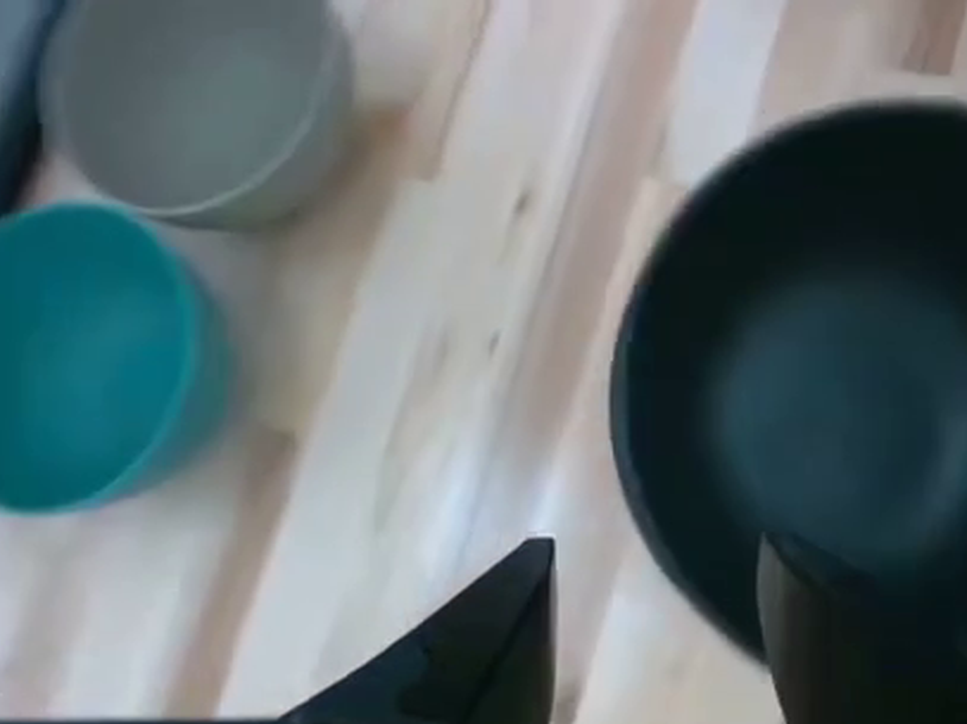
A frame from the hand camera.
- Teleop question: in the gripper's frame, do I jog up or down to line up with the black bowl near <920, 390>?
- down
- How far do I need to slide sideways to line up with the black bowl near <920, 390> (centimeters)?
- right by 10.8 cm
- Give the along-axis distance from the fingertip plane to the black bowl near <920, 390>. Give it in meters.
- 0.162 m
